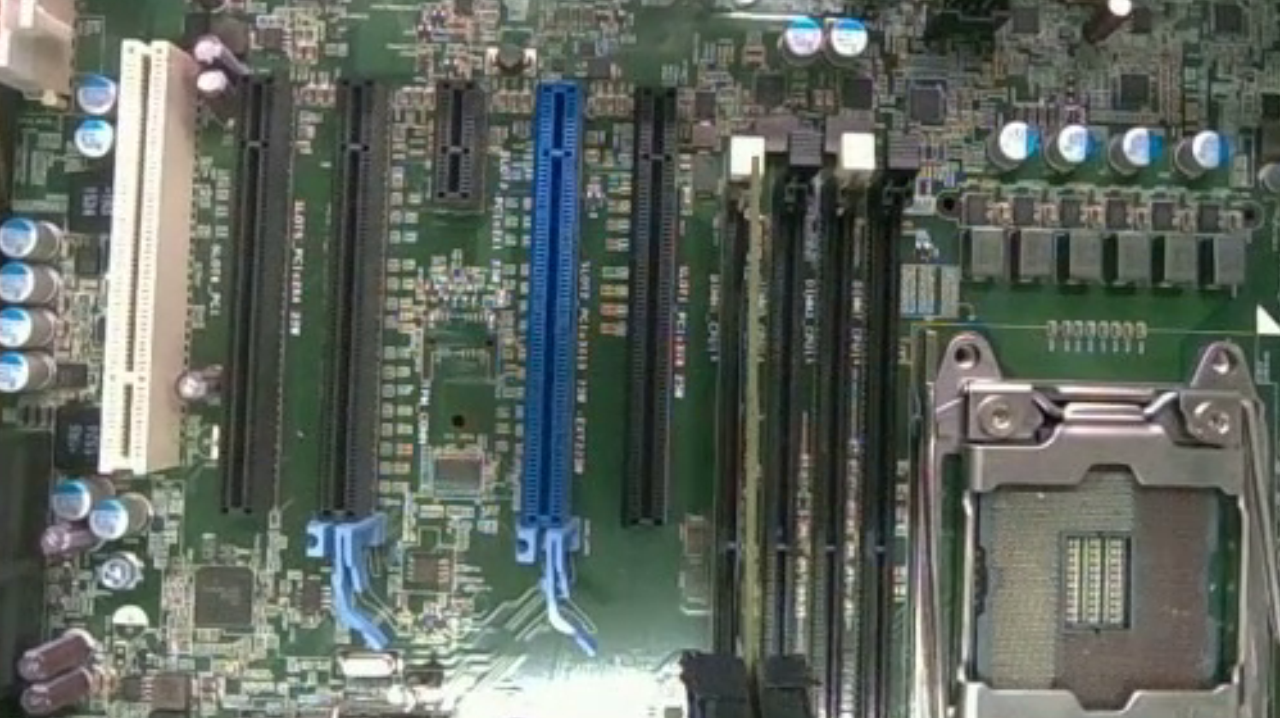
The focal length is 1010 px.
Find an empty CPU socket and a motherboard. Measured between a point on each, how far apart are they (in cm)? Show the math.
Empty CPU socket: pixel (1109, 570), depth ≈ 21.3 cm
Motherboard: pixel (473, 224), depth ≈ 21.5 cm
Difference in the image plane ≈ 15.3 cm
Depth difference = 21.5 - 21.3 = 0.2 cm
Total distance = sqrt(difference in the image plane^2 + depth difference^2) = sqrt(15.3^2 + 0.2^2) = 15.3 cm
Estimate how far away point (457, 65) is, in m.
0.216
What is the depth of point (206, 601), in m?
0.209
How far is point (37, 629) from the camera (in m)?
0.202
